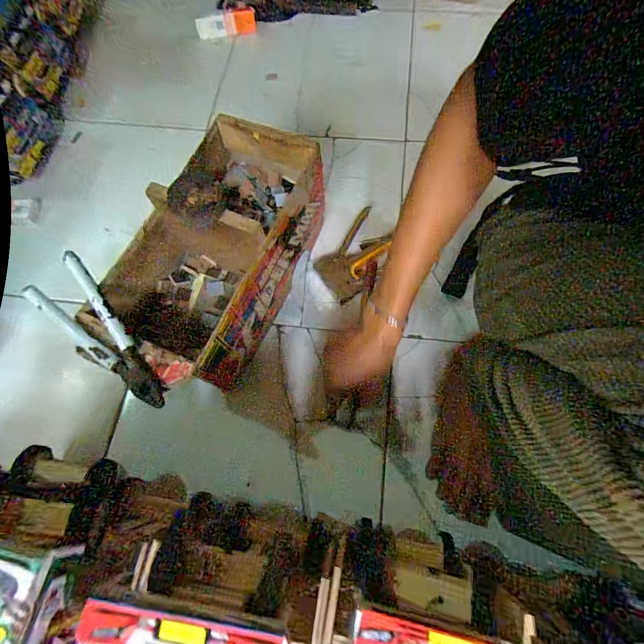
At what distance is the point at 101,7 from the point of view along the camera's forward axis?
73.5 cm

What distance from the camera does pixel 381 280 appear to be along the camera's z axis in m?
0.445

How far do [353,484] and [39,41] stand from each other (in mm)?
953

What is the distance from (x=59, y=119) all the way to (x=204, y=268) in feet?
1.503

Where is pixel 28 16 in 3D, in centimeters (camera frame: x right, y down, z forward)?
(-54.4, -56.5, 69.0)

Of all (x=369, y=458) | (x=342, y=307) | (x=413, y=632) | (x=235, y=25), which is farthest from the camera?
(x=235, y=25)

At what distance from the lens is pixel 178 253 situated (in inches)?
21.09

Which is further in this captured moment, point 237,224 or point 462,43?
point 462,43

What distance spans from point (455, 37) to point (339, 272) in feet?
2.162

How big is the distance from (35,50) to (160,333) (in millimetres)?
602

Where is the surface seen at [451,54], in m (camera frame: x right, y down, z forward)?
(0.304, -0.626, 0.874)

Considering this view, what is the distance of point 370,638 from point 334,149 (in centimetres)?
68.6

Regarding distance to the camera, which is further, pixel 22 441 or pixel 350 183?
pixel 350 183

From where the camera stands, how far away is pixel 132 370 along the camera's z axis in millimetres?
395

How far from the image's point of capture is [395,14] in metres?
0.775

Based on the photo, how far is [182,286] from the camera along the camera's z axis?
0.550 meters

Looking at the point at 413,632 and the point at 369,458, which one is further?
the point at 369,458

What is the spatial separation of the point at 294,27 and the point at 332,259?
1.882 feet

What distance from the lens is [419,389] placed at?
0.536 m

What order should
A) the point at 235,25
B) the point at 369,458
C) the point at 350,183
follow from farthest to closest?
the point at 235,25 > the point at 350,183 > the point at 369,458

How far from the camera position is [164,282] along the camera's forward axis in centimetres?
53.8

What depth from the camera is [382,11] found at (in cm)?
77.8

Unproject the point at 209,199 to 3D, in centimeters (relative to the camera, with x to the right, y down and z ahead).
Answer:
(-12.7, -13.9, 42.2)
